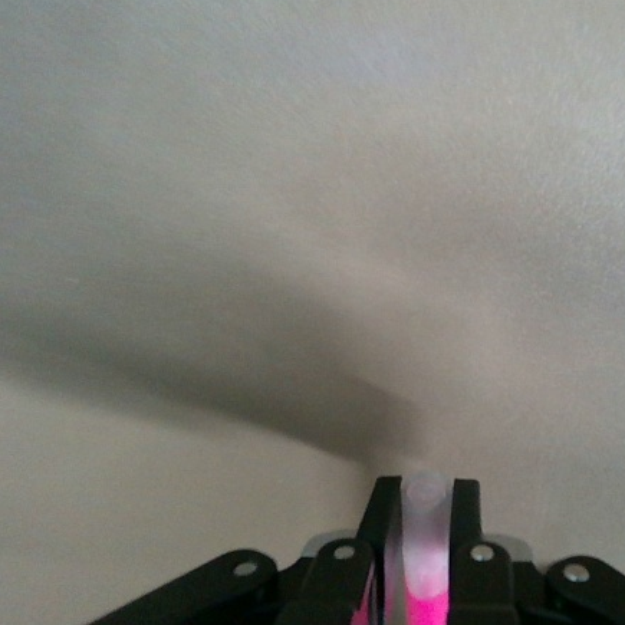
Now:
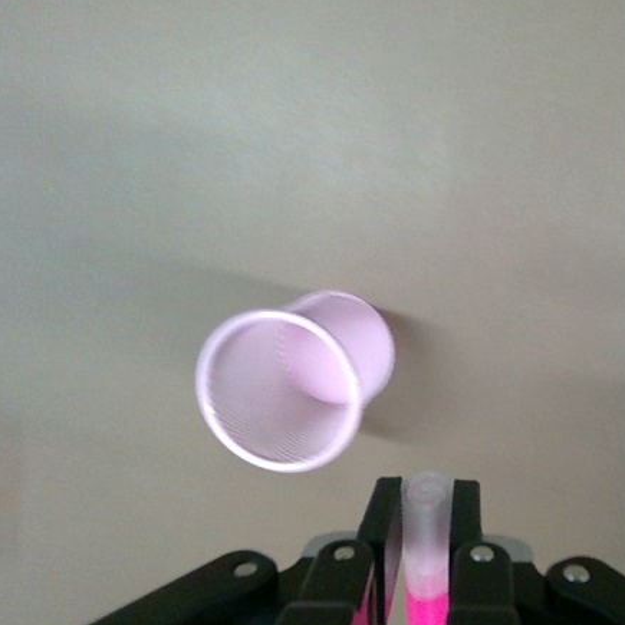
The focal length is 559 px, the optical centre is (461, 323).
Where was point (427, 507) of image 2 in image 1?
moved
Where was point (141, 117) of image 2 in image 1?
out of view
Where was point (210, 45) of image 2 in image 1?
out of view
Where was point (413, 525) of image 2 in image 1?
moved
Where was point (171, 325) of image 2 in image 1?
out of view
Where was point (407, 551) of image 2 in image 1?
moved
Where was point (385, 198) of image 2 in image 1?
out of view
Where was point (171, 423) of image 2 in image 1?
out of view
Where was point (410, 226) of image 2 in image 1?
out of view
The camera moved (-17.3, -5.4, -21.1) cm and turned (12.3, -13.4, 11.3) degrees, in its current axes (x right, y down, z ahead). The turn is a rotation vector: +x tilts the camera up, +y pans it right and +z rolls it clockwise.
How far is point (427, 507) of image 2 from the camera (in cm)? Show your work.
In image 1: it moved, so can't triangulate
Depth by eye ≈ 14.6 cm
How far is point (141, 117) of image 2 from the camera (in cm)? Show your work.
In image 1: out of view, so can't triangulate
Depth by eye ≈ 36.7 cm
